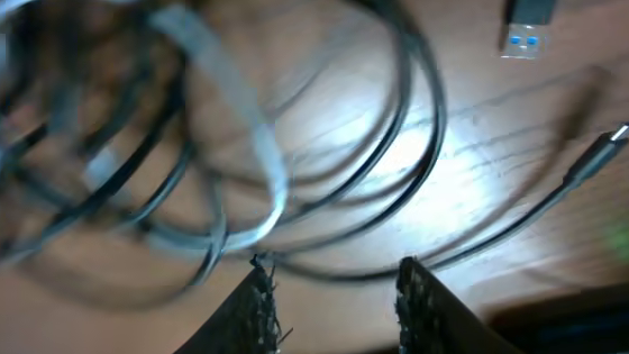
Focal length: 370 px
Query: Hit the black lead seen at (601,154) from its left side, as seen in the image: would it move toward the picture's middle? Return JSON.
Result: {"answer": "no"}
Query: If this picture were rotated 90 degrees clockwise, which of the black lead seen at (601,154) or the blue insert seen at (516,41) would be further left? Return JSON.
Result: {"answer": "the black lead"}
Query: Once the picture is rotated 180 degrees, which would have the larger top-origin y pixel value, the blue insert seen at (516,41) or the black lead seen at (601,154)? Return JSON.
Result: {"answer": "the blue insert"}
